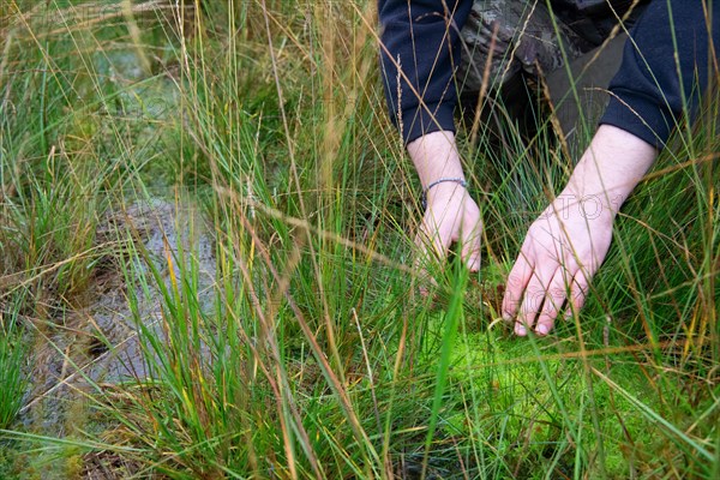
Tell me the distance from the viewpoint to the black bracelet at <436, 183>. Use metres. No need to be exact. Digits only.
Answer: 1.6
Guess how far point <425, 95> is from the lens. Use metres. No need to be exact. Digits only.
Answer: 1.7
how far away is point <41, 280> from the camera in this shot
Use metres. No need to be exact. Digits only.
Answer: 1.6
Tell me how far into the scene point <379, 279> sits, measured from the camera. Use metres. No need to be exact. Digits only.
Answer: 1.5
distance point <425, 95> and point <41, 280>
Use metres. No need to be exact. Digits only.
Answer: 0.6
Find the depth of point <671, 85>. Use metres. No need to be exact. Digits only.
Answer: 1.5
